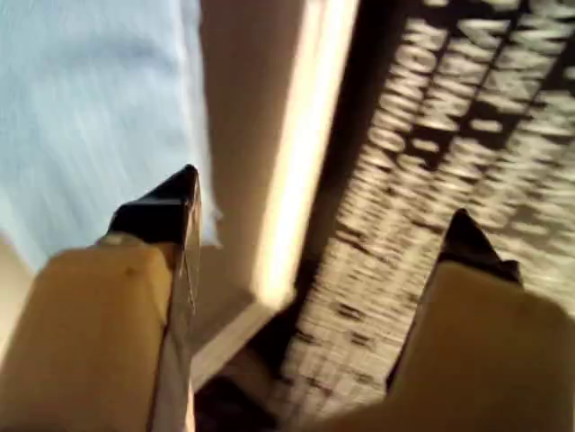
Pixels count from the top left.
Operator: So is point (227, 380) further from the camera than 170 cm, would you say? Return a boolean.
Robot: False
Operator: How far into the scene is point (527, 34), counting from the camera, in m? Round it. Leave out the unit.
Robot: 0.36
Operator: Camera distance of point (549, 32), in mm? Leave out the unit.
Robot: 351
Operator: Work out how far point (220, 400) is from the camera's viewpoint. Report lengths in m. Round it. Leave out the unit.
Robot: 1.24
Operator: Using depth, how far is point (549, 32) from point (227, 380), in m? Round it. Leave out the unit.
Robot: 1.13
